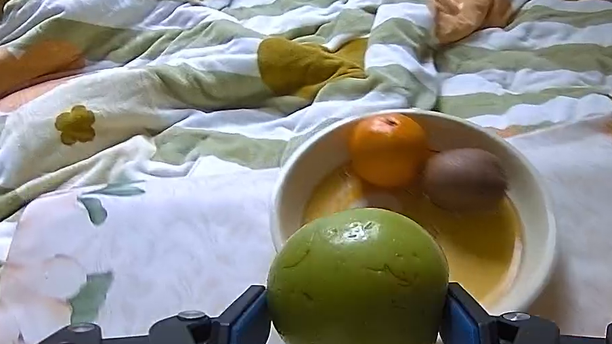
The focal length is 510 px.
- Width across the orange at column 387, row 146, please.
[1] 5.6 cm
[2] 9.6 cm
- [1]
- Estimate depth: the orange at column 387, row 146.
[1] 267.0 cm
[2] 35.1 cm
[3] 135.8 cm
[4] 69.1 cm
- [2]
